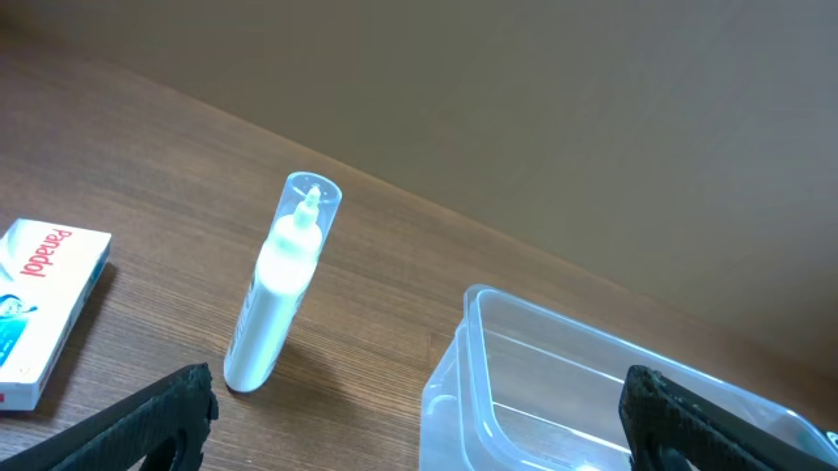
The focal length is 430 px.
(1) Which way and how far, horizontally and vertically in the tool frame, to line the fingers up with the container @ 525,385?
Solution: Right by 8 cm; down by 16 cm
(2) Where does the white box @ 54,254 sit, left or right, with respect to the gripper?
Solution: Left
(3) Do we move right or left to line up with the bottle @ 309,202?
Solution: Left
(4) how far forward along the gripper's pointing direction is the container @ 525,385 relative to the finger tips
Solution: Roughly 16 cm
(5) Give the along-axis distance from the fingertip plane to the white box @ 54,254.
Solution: Roughly 15 cm
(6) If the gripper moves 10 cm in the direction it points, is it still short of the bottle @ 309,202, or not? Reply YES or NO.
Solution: YES
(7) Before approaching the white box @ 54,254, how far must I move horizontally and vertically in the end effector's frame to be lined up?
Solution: Left by 22 cm; down by 5 cm
